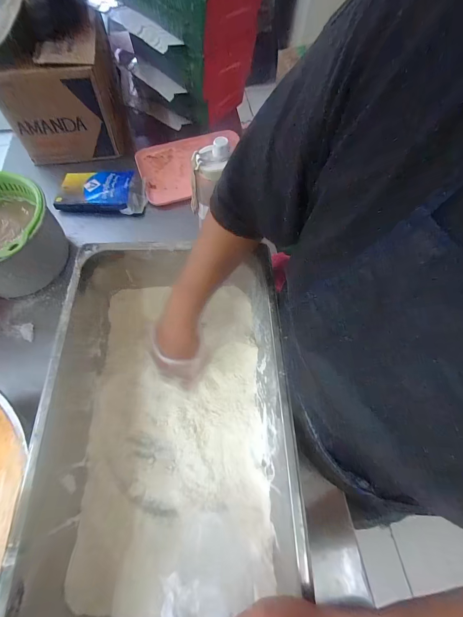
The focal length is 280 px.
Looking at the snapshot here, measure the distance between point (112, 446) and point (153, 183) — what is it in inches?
23.73

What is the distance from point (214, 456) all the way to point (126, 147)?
0.793m

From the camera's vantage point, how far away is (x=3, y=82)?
53.5cm

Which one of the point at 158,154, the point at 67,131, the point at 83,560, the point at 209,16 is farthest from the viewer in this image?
the point at 158,154

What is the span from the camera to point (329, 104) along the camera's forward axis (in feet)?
0.679

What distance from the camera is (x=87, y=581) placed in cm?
39.5

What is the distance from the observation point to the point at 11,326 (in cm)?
54.9

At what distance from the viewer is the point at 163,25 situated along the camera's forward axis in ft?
1.952

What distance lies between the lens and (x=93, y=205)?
65.4 centimetres

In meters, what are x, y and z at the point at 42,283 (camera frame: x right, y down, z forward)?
(-0.398, -0.054, 0.563)

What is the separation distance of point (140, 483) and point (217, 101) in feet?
3.121

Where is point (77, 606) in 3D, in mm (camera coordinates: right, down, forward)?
(-203, 388, 380)

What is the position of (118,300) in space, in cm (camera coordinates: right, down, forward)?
(-23.1, -1.8, 55.7)

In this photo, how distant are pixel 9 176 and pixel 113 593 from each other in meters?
0.703

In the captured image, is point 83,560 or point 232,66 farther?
point 232,66

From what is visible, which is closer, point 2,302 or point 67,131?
point 2,302

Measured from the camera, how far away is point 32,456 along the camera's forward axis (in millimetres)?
337

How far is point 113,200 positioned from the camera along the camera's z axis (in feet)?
2.153

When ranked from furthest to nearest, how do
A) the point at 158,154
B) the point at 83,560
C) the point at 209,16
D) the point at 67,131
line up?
the point at 158,154
the point at 67,131
the point at 209,16
the point at 83,560

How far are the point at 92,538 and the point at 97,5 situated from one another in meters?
1.126

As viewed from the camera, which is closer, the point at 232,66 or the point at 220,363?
the point at 220,363

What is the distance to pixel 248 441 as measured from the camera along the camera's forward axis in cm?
47.8

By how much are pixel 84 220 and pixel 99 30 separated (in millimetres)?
545
